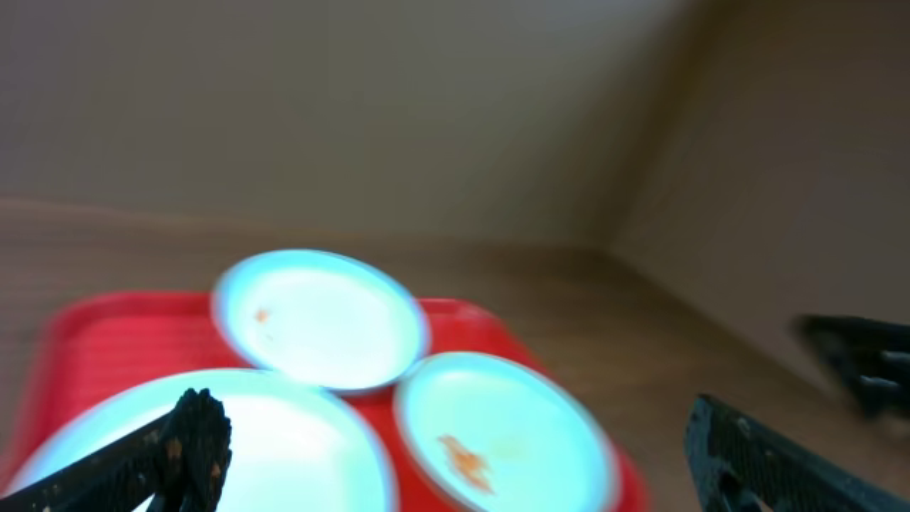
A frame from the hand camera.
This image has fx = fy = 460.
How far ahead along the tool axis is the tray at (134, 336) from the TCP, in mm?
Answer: About 215 mm
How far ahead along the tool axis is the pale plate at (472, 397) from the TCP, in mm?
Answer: About 257 mm
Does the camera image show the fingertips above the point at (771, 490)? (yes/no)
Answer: Yes
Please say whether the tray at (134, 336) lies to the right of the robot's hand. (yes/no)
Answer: No
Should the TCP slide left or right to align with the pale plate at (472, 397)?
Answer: Right
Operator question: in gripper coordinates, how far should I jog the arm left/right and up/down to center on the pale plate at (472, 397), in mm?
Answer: 15 mm right; 233 mm down
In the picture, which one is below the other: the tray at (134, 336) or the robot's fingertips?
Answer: The robot's fingertips
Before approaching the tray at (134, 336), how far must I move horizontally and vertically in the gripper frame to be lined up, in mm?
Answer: 246 mm left; 135 mm down
